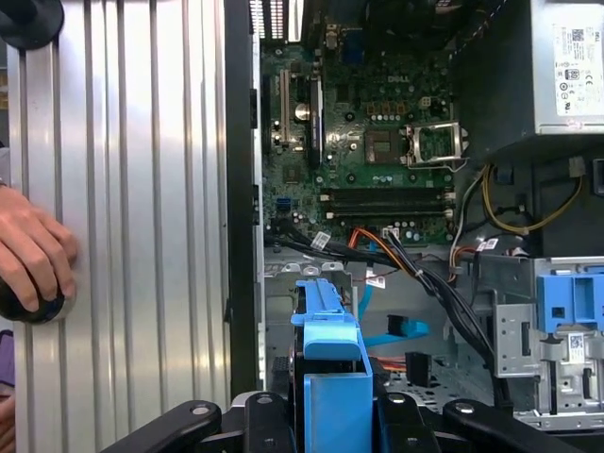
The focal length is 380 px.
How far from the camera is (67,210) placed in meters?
0.453

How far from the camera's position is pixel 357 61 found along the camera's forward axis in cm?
45.0

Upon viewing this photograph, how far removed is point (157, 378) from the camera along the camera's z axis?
453 mm

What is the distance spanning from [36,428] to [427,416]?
0.520 m

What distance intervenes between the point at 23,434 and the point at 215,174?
0.389 m

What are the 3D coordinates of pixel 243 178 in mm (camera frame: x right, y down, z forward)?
(-43, -40, 286)

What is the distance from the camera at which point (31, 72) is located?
456 millimetres

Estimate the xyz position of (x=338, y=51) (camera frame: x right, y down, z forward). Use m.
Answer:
(0.046, -0.214, 0.445)

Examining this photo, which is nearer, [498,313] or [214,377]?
[498,313]

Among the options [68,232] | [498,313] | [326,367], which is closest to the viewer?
[326,367]

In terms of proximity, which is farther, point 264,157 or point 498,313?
point 264,157

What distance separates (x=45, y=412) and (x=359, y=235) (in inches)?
16.96

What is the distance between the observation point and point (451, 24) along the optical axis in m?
0.364

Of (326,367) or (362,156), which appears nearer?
(326,367)

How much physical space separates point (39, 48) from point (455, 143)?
0.518 meters

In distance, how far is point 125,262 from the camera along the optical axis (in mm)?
458

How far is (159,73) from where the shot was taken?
46.2 cm

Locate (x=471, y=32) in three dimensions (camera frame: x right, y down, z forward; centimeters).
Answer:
(18.8, -21.8, 40.7)

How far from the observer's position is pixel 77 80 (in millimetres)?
458

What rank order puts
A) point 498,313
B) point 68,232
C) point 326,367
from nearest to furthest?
point 326,367 < point 498,313 < point 68,232

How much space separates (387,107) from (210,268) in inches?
11.35

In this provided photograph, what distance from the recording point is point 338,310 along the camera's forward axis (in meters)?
0.145

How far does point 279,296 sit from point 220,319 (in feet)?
0.257
